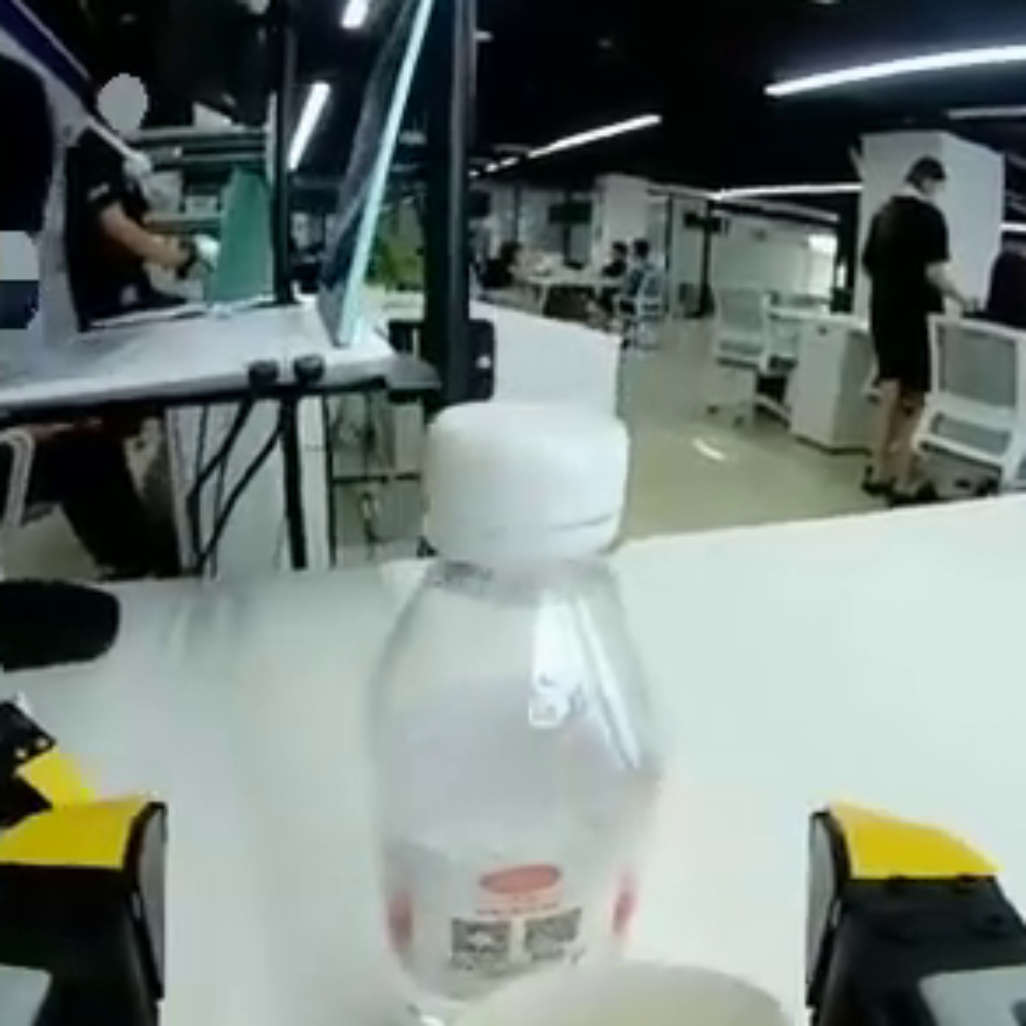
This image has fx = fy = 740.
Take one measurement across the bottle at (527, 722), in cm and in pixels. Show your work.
Actual size ≈ 5.2 cm
Edge pixels: (368, 734), (651, 713)
Size in the image = √((651 − 368)² + (734 − 713)²) = 284 px
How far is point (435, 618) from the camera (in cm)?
12.4
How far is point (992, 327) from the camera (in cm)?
200.2
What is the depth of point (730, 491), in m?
2.967
